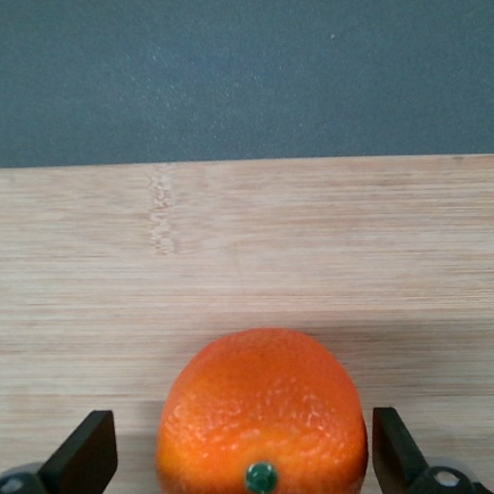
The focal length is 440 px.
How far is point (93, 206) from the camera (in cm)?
16.8
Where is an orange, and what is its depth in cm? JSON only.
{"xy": [263, 453], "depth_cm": 11.3}
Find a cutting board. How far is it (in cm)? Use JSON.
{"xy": [466, 282], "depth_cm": 16.3}
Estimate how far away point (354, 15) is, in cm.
16.7
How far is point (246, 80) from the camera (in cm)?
17.2
